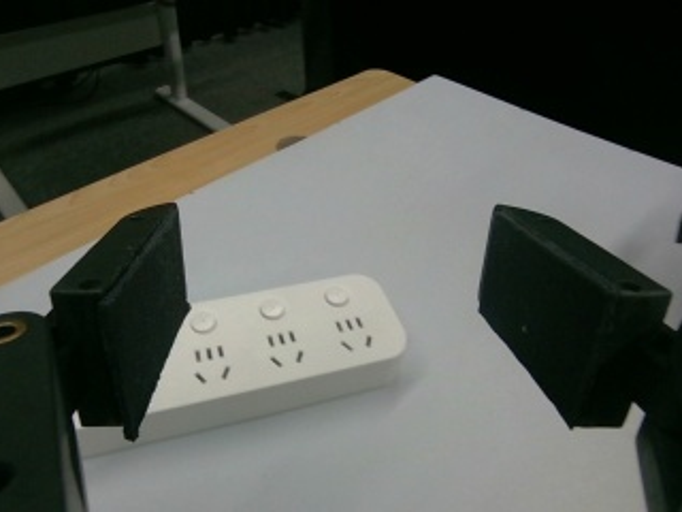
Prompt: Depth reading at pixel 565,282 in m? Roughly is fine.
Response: 0.09 metres.

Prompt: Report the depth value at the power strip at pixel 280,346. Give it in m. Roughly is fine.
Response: 0.27 metres.

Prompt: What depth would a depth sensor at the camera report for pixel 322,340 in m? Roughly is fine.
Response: 0.27 metres.

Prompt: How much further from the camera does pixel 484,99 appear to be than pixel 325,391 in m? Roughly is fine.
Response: 0.33 metres.

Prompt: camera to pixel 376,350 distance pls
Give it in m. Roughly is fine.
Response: 0.27 metres.

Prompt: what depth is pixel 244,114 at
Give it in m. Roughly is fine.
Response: 1.82 metres.

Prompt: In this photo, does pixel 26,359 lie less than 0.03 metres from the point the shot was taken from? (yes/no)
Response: No.

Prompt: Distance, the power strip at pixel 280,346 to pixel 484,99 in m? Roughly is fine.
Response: 0.47 metres.

